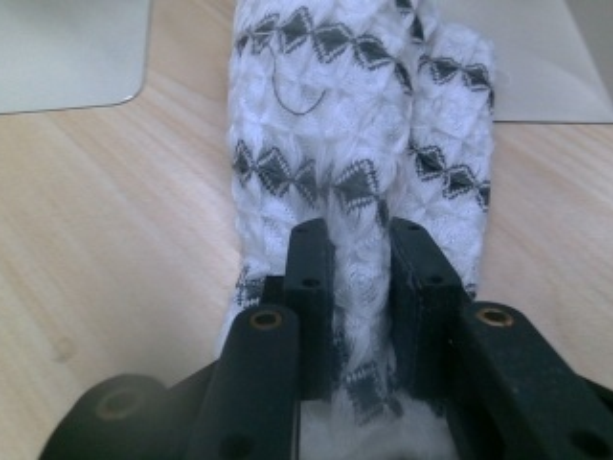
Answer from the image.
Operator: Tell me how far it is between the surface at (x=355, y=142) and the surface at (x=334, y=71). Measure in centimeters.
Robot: It comes to 1.8 centimeters.
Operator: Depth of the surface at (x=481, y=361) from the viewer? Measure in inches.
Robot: Maybe 2.4 inches.
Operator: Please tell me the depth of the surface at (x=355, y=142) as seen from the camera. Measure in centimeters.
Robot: Approximately 9.3 centimeters.
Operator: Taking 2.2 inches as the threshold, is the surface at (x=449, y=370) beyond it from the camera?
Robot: yes
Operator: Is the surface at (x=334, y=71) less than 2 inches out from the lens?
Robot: no
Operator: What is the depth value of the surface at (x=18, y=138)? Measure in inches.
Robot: The depth is 5.5 inches.
